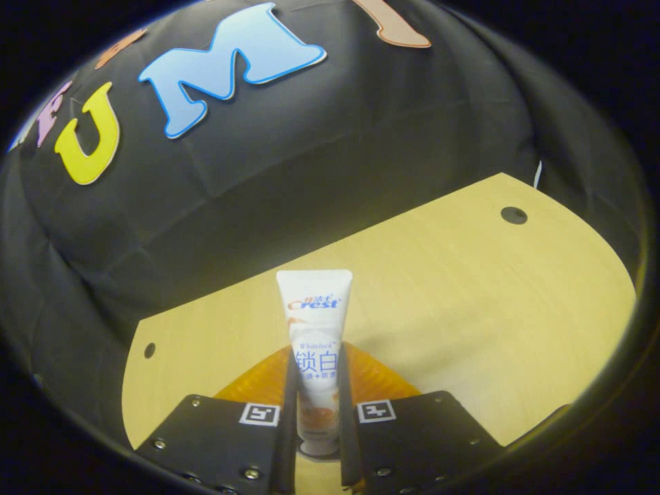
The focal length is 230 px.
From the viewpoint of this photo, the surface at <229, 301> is 41.2 cm away.
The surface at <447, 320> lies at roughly 24.0 cm from the camera.
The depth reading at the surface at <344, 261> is 39.7 cm.
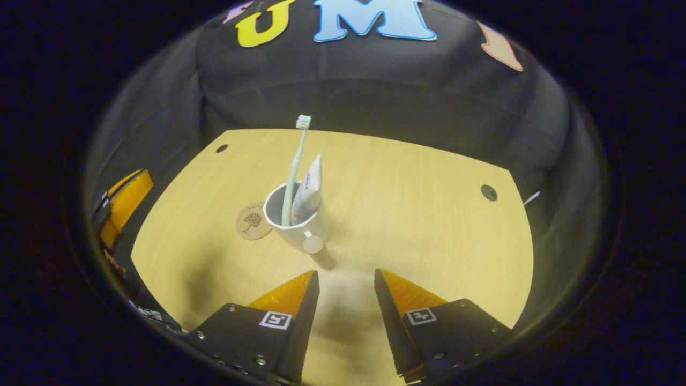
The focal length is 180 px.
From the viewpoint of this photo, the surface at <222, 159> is 47.1 cm away.
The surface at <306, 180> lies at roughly 17.4 cm from the camera.
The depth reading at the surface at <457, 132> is 39.5 cm.
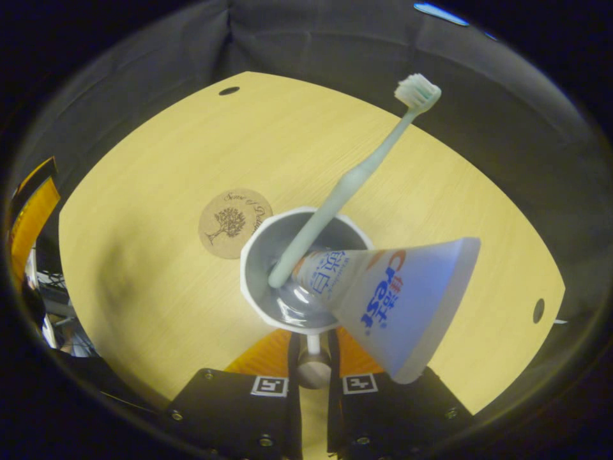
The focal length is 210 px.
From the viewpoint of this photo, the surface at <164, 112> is 37.9 cm away.
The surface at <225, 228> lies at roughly 23.3 cm from the camera.
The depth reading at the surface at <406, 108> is 30.7 cm.
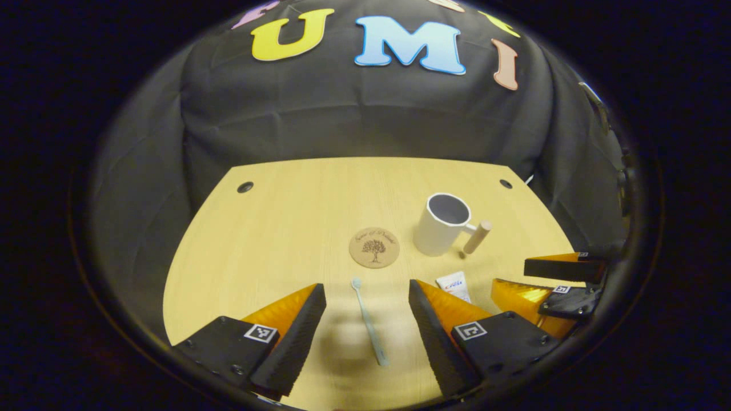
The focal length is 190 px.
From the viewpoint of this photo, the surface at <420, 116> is 51.8 cm away.
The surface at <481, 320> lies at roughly 6.3 cm from the camera.
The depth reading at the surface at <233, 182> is 48.7 cm.
